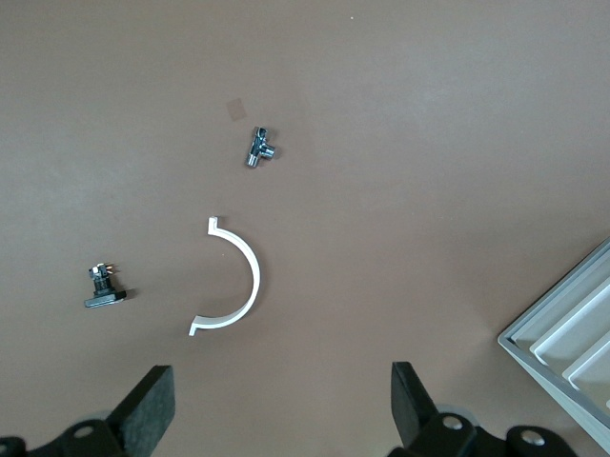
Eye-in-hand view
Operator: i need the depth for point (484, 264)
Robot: 23.5 in
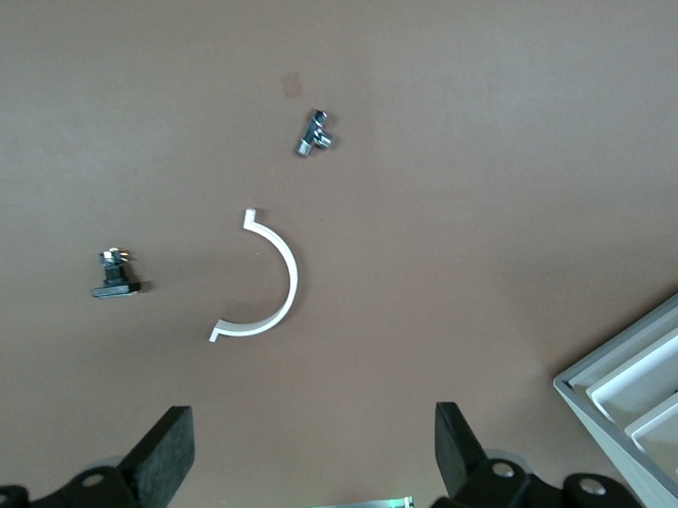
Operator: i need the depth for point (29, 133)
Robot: 20.6 in
